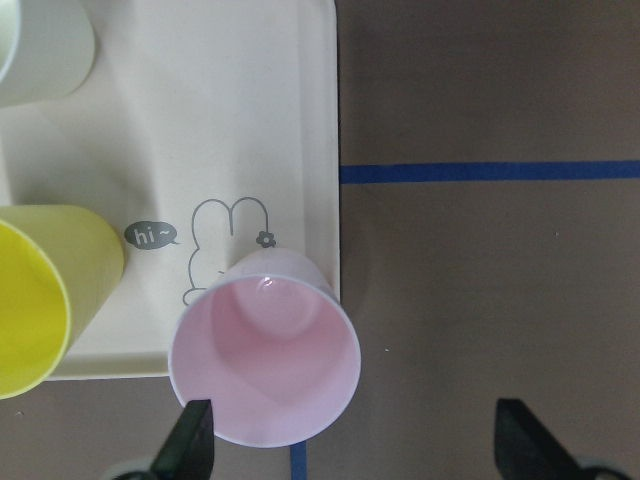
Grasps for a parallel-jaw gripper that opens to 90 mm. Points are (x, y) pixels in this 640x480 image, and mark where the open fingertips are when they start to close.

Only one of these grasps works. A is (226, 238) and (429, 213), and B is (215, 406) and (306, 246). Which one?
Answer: B

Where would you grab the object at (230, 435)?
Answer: [[171, 322], [365, 348]]

